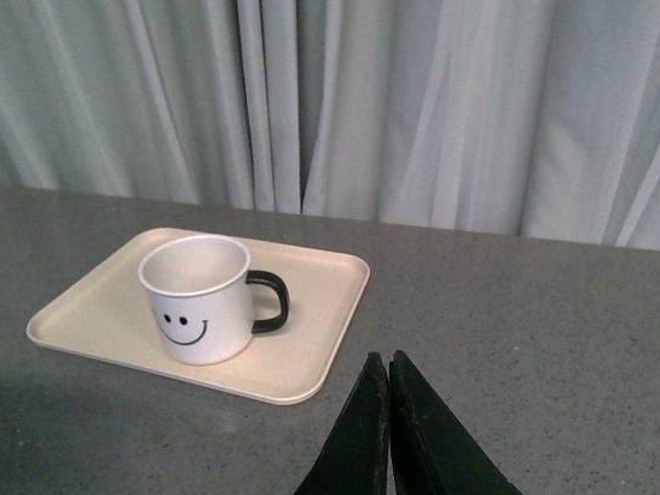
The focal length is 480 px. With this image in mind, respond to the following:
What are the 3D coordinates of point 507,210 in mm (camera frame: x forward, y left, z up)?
(610, -230, 48)

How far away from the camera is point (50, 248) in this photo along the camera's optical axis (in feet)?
2.045

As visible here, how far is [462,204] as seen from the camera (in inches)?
23.98

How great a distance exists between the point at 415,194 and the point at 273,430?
1.165ft

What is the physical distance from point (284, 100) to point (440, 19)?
0.667 feet

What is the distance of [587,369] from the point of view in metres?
0.409

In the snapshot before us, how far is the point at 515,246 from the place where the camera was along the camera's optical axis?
0.590 meters

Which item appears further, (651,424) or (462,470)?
(651,424)

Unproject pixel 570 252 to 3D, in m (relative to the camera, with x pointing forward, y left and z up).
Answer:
(0.572, -0.296, -0.006)

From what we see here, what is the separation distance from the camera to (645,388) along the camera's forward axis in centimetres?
38.6

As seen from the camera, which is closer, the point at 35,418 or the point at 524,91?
the point at 35,418

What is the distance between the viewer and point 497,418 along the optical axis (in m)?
0.368

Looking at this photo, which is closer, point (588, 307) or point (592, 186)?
point (588, 307)

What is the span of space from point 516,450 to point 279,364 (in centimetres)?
20.6

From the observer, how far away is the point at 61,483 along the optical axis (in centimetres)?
33.3

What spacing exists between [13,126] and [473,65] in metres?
0.665

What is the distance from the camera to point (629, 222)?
544 millimetres

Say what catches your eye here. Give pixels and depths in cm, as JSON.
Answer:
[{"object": "pale curtain", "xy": [444, 85], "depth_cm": 51.6}]
